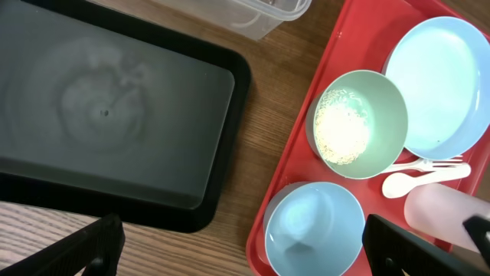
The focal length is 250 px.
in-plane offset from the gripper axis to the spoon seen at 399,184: 209 mm to the right / 131 mm down
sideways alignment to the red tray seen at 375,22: 167 mm to the right
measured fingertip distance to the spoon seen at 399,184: 319 mm
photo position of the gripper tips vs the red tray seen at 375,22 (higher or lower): lower
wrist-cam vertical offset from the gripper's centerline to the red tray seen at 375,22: 67 mm up
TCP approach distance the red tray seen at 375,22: 279 mm
